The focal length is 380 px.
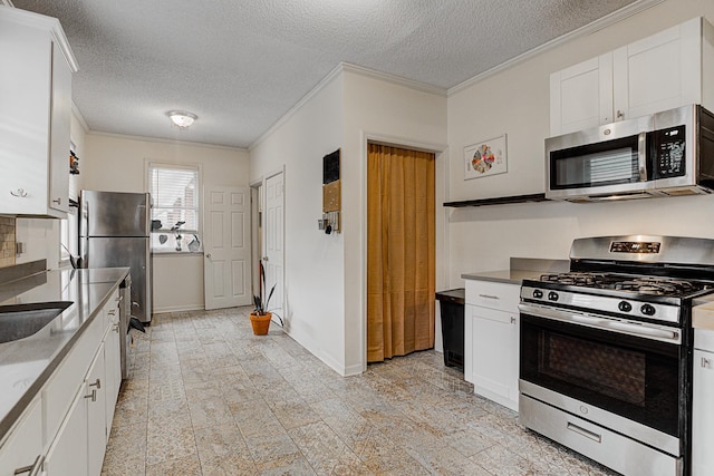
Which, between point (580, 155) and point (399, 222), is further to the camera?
point (399, 222)

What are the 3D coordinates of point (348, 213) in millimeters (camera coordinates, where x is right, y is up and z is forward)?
(-72, 212, 3309)

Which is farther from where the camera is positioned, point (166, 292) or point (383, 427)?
point (166, 292)

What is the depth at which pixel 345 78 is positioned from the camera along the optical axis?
3.30 meters

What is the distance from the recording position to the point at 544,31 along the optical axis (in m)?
2.78

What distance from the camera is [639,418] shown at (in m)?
1.80

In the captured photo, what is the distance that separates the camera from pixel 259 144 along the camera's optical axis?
19.1 ft

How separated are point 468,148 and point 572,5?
1403mm

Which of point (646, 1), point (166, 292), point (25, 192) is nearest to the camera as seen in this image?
point (25, 192)

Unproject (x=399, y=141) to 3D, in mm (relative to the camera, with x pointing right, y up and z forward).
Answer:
(399, 902, 3561)

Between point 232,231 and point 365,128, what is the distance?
11.8ft

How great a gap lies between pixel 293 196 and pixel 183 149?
8.73ft

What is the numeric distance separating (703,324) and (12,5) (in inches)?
162

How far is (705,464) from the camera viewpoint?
1.62 meters

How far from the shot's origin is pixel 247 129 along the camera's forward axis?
5293 mm

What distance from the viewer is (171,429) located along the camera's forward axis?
2373mm

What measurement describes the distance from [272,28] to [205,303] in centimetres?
444

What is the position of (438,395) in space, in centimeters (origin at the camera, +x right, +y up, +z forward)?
(61, -117, 285)

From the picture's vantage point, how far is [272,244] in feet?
17.1

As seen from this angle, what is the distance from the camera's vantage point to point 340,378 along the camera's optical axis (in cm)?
320

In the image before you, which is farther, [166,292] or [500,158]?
[166,292]

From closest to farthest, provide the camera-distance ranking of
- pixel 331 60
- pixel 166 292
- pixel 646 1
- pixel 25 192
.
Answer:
pixel 25 192 → pixel 646 1 → pixel 331 60 → pixel 166 292

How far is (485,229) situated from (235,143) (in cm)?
426
